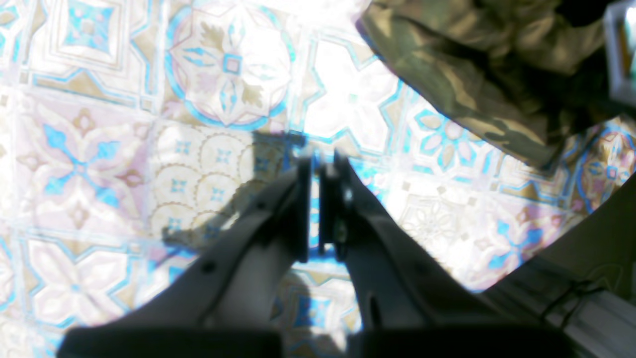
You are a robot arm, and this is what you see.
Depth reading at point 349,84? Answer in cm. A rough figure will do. 20cm
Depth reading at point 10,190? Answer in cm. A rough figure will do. 17cm
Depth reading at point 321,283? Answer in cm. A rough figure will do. 22cm
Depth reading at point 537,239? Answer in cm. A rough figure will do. 25cm
